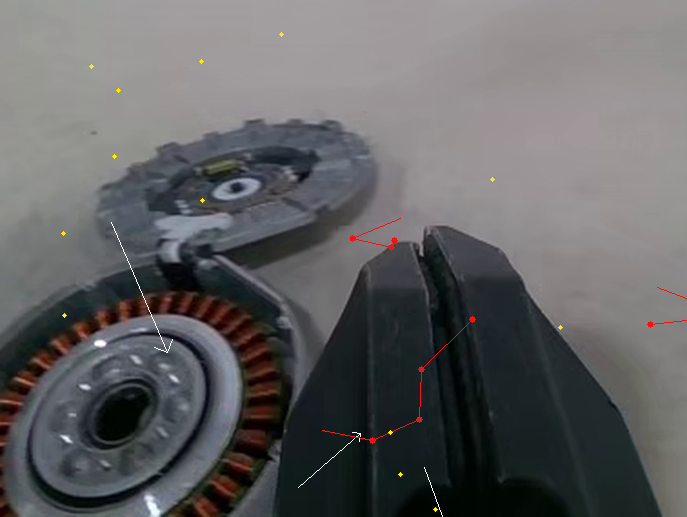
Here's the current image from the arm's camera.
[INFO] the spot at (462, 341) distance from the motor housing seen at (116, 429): 12.3 cm
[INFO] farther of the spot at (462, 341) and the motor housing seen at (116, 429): The motor housing seen at (116, 429)
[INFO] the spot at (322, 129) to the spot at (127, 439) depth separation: 8.8 cm
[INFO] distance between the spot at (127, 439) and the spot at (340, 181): 9.7 cm
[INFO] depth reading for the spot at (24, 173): 28.6 cm
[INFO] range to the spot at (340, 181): 22.0 cm
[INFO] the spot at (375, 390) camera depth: 6.6 cm
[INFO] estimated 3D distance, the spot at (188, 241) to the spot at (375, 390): 14.0 cm
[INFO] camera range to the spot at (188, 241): 19.8 cm
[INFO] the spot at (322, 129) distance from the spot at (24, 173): 12.5 cm
